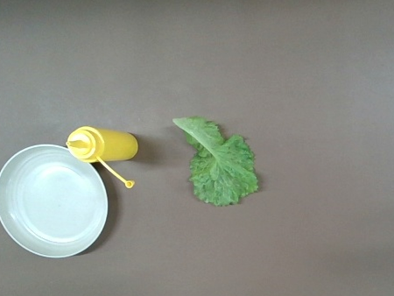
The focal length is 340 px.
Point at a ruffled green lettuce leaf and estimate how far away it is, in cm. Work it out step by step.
Pixel: (219, 164)
Edges: (209, 121), (231, 204)
Size in pixels = √((231 - 209)² + (204 - 121)²) = 86 px
Physical size ≈ 14.4 cm
Distance from the camera = focal length · physical size / size in pixels = 340 · 14.4 / 86 = 56.9 cm
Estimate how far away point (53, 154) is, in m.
0.576
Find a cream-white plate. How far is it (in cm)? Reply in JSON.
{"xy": [51, 202], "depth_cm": 59.7}
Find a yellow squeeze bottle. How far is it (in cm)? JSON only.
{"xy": [104, 144], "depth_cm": 45.5}
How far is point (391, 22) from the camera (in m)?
0.540
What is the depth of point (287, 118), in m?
0.568
